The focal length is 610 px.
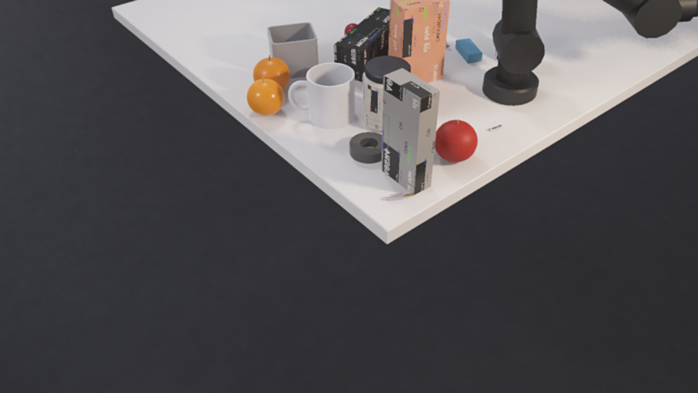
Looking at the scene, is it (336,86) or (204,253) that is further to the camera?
(204,253)

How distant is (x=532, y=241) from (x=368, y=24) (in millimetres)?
1032

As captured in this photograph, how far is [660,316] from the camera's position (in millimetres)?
1765

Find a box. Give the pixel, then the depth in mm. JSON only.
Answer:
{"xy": [420, 35], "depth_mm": 1178}

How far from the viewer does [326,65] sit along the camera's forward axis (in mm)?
1143

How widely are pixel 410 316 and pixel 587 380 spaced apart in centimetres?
50.1

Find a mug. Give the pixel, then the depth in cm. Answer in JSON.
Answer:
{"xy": [328, 99], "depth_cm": 109.5}

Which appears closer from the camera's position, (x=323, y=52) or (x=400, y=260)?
(x=323, y=52)

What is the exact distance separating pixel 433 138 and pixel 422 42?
328mm

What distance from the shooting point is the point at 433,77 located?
4.117ft

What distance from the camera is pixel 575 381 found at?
1608 mm

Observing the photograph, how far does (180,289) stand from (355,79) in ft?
3.15

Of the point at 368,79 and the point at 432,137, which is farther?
the point at 368,79

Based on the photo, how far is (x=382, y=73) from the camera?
41.77 inches

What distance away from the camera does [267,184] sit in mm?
2244

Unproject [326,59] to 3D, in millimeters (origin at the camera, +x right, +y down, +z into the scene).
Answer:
(-51, -301, 1340)

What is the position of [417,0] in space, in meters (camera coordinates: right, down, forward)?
(0.130, -0.373, 1.160)

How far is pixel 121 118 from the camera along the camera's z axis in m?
2.59

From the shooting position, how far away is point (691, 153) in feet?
7.70
